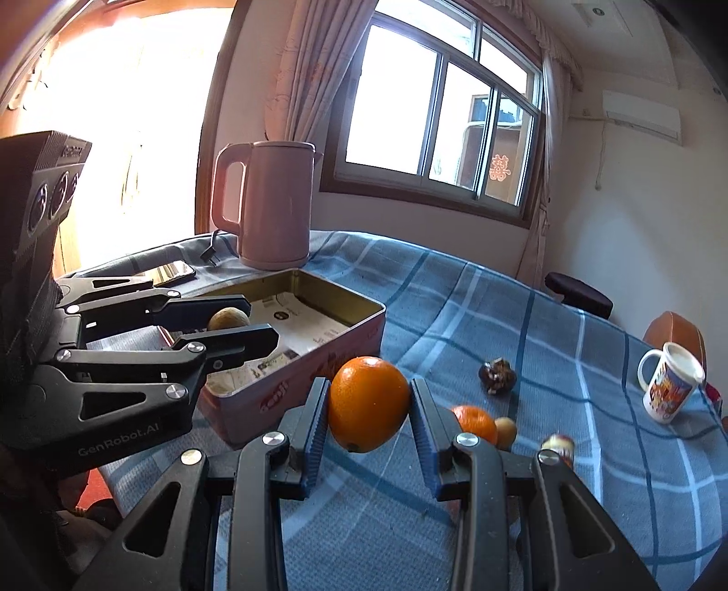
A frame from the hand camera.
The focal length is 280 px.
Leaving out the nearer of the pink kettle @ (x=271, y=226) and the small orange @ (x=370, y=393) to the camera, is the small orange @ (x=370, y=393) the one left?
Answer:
no
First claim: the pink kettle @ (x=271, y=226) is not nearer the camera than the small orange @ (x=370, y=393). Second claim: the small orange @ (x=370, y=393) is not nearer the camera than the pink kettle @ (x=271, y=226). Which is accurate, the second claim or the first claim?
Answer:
the first claim
